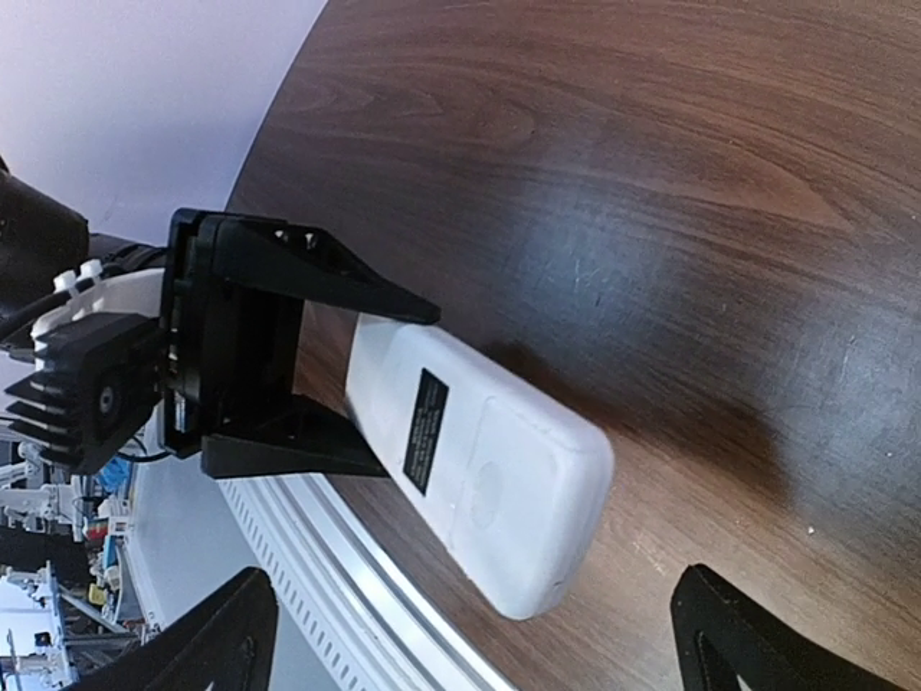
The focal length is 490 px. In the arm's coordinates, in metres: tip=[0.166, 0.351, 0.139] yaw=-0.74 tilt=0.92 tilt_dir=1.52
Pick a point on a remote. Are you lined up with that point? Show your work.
Remote: at (475, 458)
Going straight down, the gripper lands at: (520, 588)
Error right in the image ≈ -0.015 m
Error up in the image ≈ 0.031 m
Image right, in the arm's axes = (cos(yaw), sin(yaw)) = (cos(-0.74), sin(-0.74)) = (0.738, -0.674)
Image up, in the arm's axes = (-sin(yaw), cos(yaw)) = (0.674, 0.738)
Move = error right × image right + error up × image up = -0.015 × (0.738, -0.674) + 0.031 × (0.674, 0.738) = (0.010, 0.033) m
New position = tip + move = (0.166, 0.351) + (0.010, 0.033) = (0.176, 0.384) m
Length of the move = √(0.010² + 0.033²) = 0.034 m
Lined up (within 0.02 m)? 0.034 ≥ 0.02, so no
